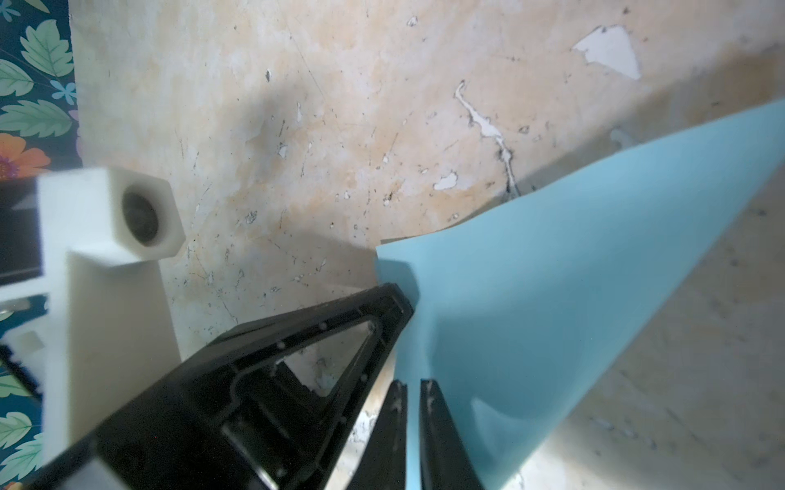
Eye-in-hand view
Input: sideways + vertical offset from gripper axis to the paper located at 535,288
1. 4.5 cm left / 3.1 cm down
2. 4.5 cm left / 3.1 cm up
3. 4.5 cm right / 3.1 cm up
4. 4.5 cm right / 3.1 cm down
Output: 3.
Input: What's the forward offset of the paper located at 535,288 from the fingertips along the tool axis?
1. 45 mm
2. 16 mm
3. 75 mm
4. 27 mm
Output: 2.
